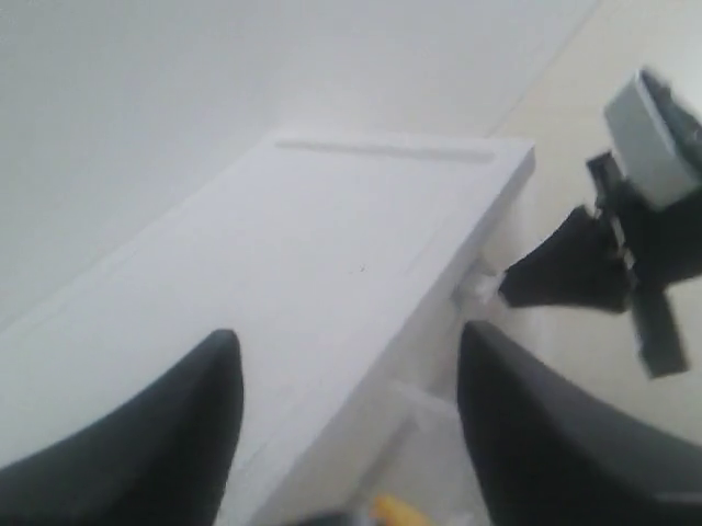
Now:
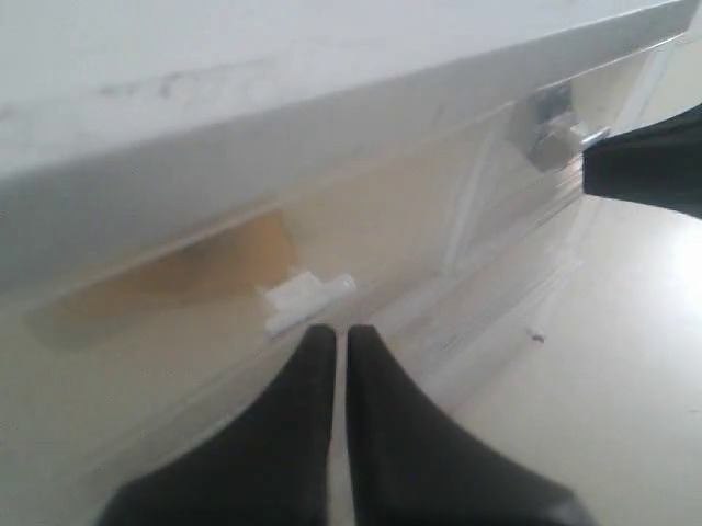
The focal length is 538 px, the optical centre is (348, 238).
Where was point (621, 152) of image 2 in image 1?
[512, 291]
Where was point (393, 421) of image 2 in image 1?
on the gripper
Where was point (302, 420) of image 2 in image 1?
on the gripper
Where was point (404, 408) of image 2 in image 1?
on the gripper
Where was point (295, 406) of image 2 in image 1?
on the gripper
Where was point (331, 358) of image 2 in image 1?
on the gripper
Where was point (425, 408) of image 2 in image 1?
on the gripper
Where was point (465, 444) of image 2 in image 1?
on the gripper
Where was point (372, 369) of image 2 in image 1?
on the gripper
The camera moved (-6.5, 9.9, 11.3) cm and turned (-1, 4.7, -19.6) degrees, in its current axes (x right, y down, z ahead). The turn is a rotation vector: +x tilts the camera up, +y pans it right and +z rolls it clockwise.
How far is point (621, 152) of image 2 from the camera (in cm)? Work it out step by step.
Same point in image 1: (512, 291)
Lens distortion: small
Without the rotation = (512, 291) rotated by (1, -4.7, 19.6) degrees = (440, 324)
Shift in x = 440 - 621 = -181 px
Pixels from centre = 440 - 348 = 92 px
Depth = (focal length * move right - pixels from centre * move ahead) / shift = (538 * (-6.5) - 92 * 11.3) / (-181) = (-3497 - 1039.6) / (-181) = -4536.6 / (-181) = 25.1 cm
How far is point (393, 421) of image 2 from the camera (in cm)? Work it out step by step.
Same point in image 1: it moves with the camera, so can't triangulate
Depth by eye ~ 7.4 cm
